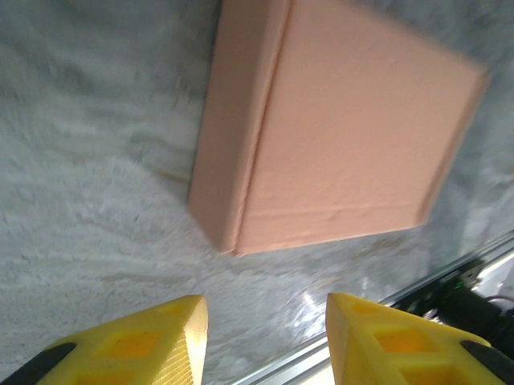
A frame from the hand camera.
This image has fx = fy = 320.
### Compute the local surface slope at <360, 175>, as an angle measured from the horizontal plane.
1 degree.

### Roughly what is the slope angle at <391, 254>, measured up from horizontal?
0 degrees.

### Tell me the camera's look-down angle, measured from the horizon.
48 degrees.

